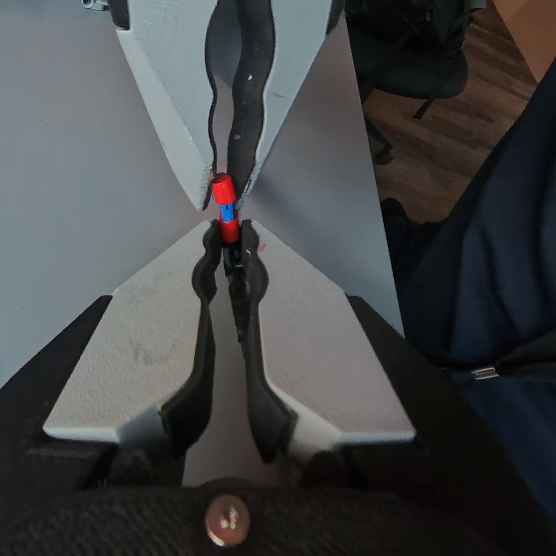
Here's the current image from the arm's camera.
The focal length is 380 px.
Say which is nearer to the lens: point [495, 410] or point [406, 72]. point [495, 410]
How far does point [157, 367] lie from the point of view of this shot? 74 millimetres
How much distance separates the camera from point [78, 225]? 165 millimetres
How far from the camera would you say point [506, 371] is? 272 millimetres
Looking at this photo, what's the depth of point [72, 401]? 66 millimetres
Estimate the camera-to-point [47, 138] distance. 175 millimetres
